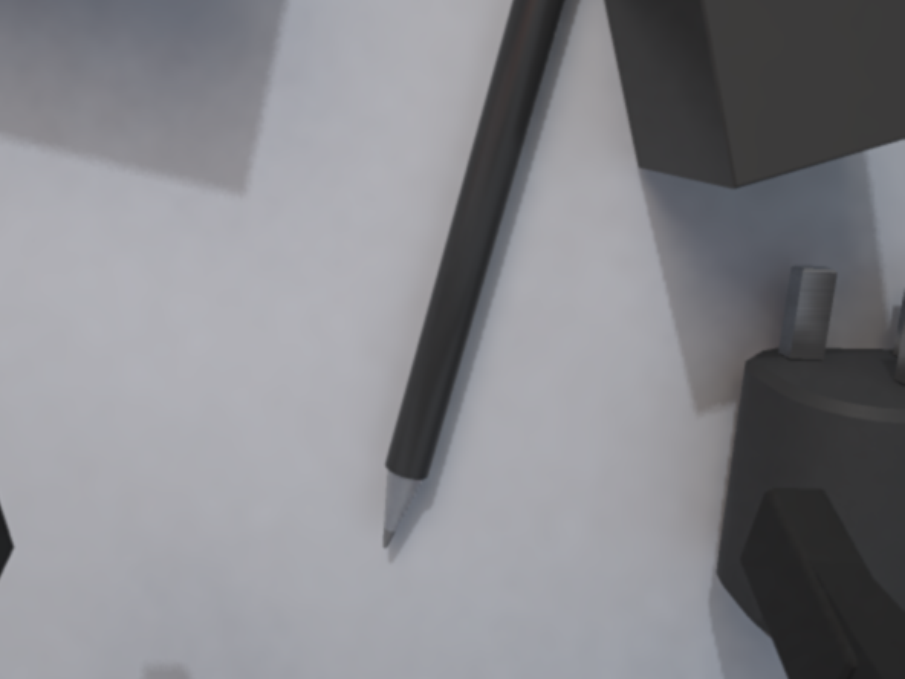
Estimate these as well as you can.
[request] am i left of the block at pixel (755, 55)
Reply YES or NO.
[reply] YES
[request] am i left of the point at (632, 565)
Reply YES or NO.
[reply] YES
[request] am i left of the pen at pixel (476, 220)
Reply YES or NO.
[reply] YES
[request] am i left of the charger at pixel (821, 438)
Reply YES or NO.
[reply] YES
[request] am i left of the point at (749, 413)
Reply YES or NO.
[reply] YES
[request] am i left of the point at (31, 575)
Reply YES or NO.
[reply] NO
